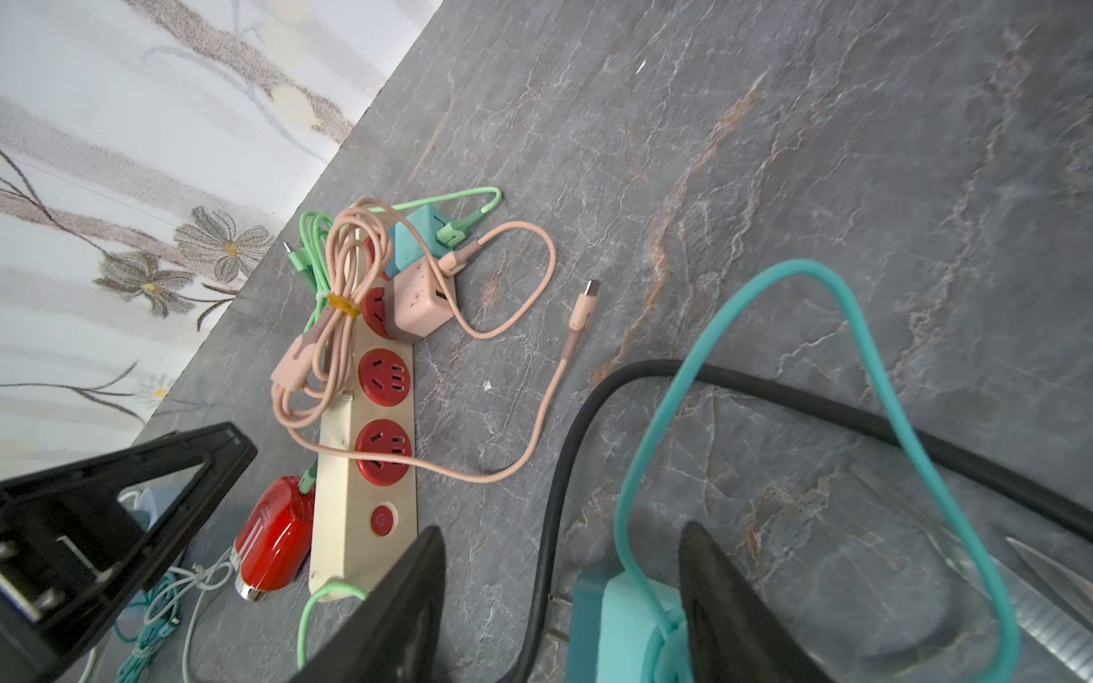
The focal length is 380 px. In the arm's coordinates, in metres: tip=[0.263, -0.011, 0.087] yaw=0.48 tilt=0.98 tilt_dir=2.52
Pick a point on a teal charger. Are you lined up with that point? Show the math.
Teal charger: pixel (621, 626)
Going straight down, the gripper lands at: (665, 527)
Gap right in the picture ≈ -0.009 m
Gap up in the picture ≈ -0.028 m
Picture right, in the arm's axes = (cos(yaw), sin(yaw)) = (cos(0.48), sin(0.48)) = (0.887, 0.462)
Picture up, in the arm's axes = (-sin(yaw), cos(yaw)) = (-0.462, 0.887)
Move = gap right · picture right + gap up · picture up = -0.009 · (0.887, 0.462) + (-0.028) · (-0.462, 0.887) = (0.005, -0.029) m
New position = tip + move = (0.263, -0.011) + (0.005, -0.029) = (0.268, -0.040) m
Length of the move = √(0.005² + (-0.029)²) = 0.029 m
Lined up (within 0.02 m)? 0.029 ≥ 0.02, so no
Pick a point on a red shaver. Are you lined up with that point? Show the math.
Red shaver: pixel (275, 535)
Going straight down, the gripper lands at: (665, 527)
Gap right in the picture ≈ -0.263 m
Gap up in the picture ≈ -0.015 m
Picture right, in the arm's axes = (cos(yaw), sin(yaw)) = (cos(0.48), sin(0.48)) = (0.887, 0.462)
Picture up, in the arm's axes = (-sin(yaw), cos(yaw)) = (-0.462, 0.887)
Move = gap right · picture right + gap up · picture up = -0.263 · (0.887, 0.462) + (-0.015) · (-0.462, 0.887) = (-0.226, -0.135) m
New position = tip + move = (0.263, -0.011) + (-0.226, -0.135) = (0.037, -0.146) m
Length of the move = √((-0.226)² + (-0.135)²) = 0.263 m
Lined up (within 0.02 m)? 0.263 ≥ 0.02, so no
